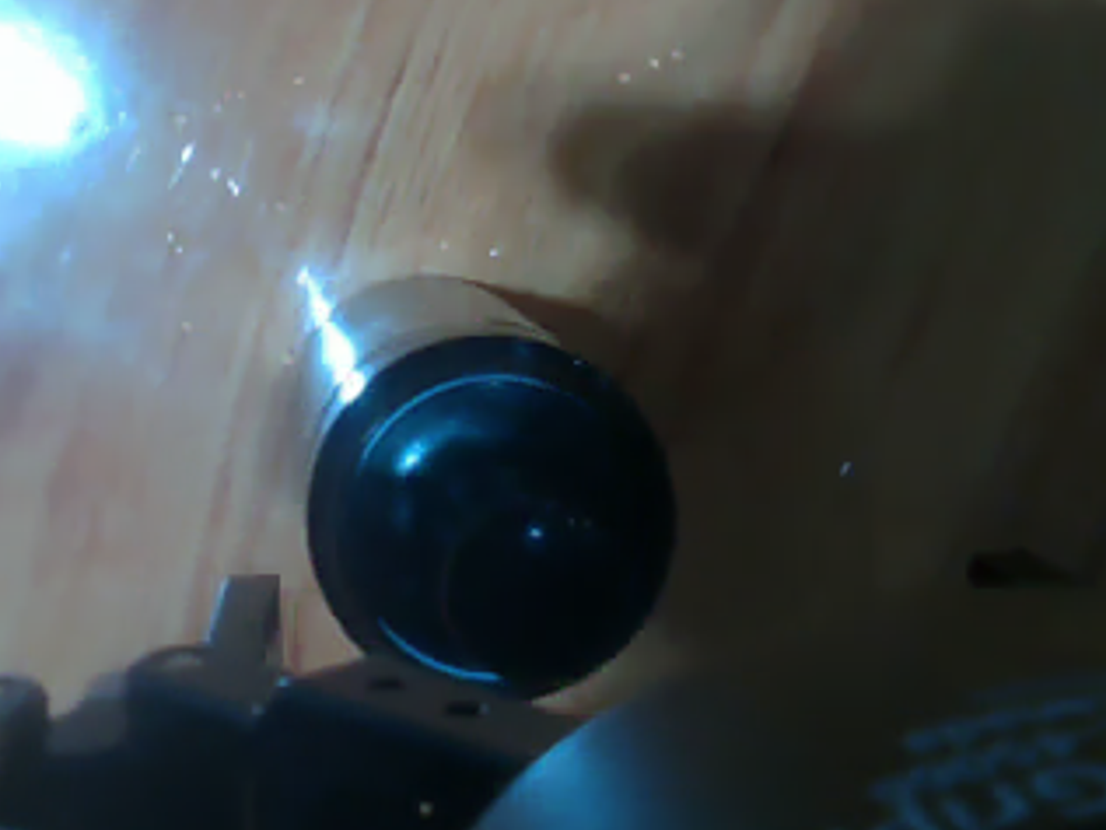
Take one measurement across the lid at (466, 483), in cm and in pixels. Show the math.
Physical span ≈ 6.1 cm
Edge pixels: (317, 458), (672, 518)
Apparent span = √((672 − 317)² + (518 − 458)²) = 360 px
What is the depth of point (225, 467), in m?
0.382
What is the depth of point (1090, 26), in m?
0.391
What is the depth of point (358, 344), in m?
0.317
